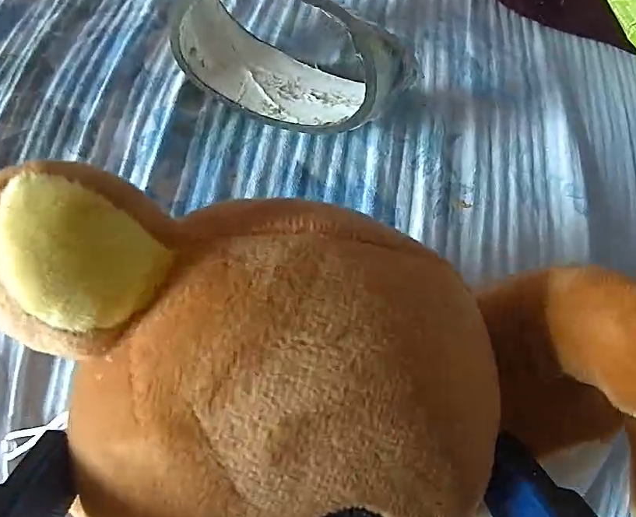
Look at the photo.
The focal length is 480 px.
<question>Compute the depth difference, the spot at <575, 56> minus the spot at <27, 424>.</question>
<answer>Roughly 118 mm farther from the camera.</answer>
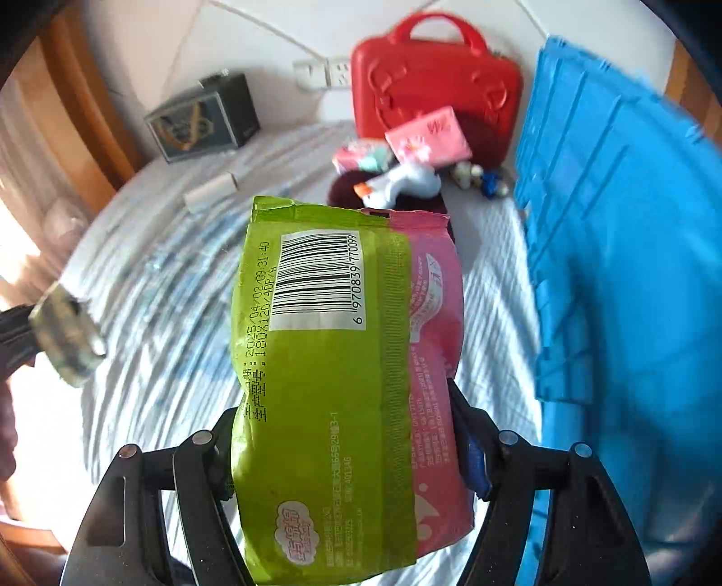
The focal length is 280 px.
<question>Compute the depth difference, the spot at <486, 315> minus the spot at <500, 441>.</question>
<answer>Roughly 238 mm farther from the camera.</answer>
